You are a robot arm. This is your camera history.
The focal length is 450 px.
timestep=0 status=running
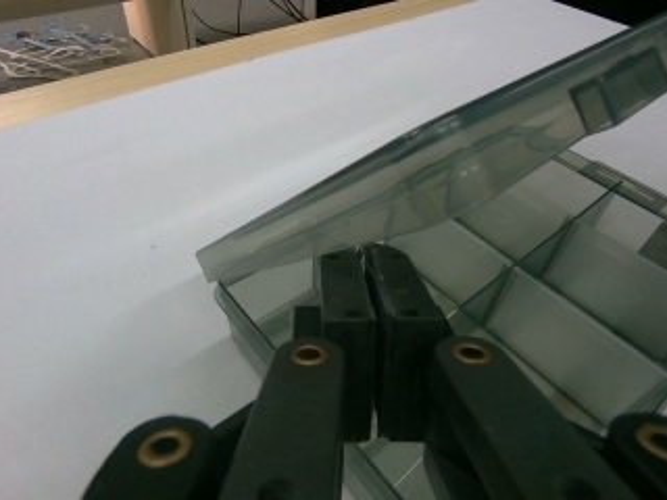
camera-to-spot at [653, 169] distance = 317 millimeters
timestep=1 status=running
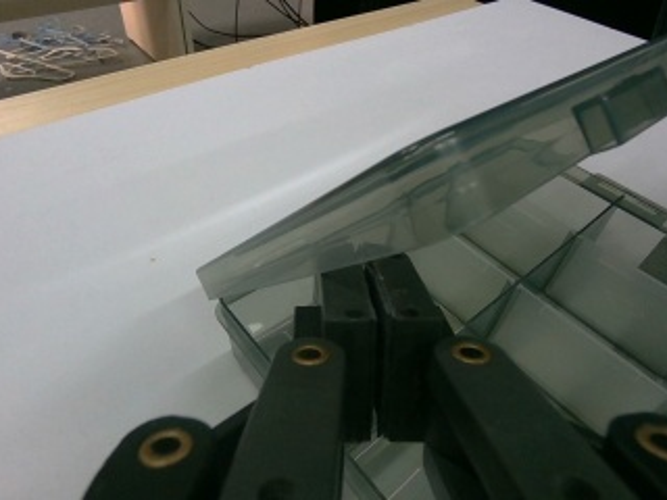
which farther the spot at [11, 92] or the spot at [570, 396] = the spot at [11, 92]
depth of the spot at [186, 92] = 351 millimeters
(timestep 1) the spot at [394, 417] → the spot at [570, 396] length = 140 millimeters
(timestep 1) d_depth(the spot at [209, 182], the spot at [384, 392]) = 198 millimeters
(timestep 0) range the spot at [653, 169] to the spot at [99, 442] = 367 millimeters
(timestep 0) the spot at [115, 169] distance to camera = 274 millimeters
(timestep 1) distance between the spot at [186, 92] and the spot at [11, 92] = 1686 millimeters
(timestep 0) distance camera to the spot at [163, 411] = 172 millimeters
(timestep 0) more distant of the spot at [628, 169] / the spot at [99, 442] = the spot at [628, 169]
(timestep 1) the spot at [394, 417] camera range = 78 millimeters
